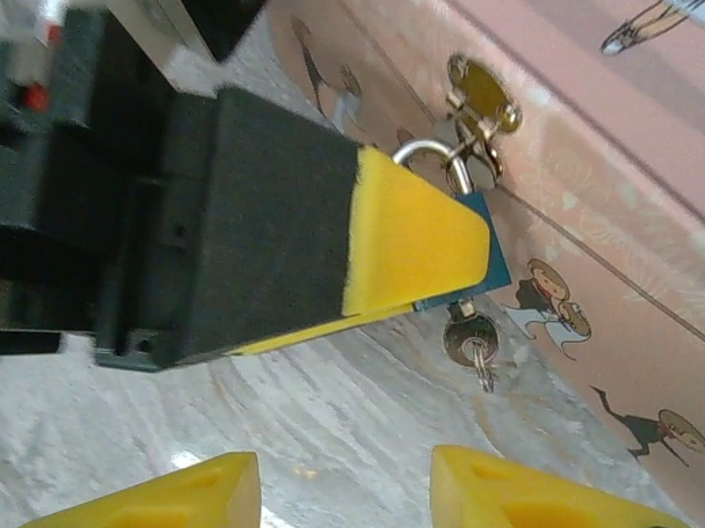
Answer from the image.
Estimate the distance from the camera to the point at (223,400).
I'd say 0.272 m.

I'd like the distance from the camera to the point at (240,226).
It's 0.108 m away.

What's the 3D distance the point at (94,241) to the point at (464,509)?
Estimated: 0.085 m.

